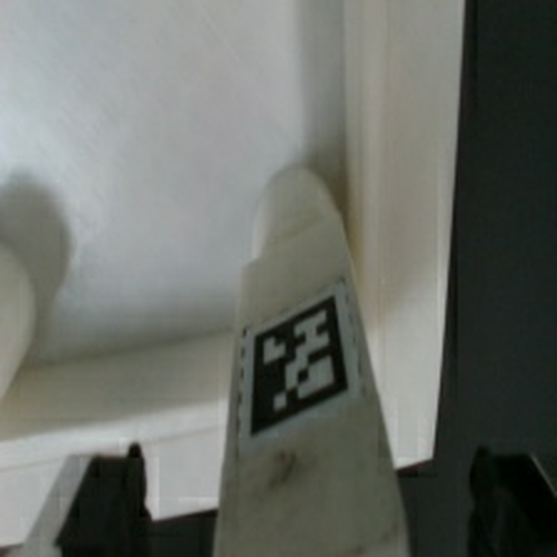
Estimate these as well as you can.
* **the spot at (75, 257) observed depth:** 14.4 centimetres
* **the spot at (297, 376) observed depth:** 8.2 centimetres
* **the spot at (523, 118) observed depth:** 14.1 centimetres
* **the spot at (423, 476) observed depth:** 18.4 centimetres
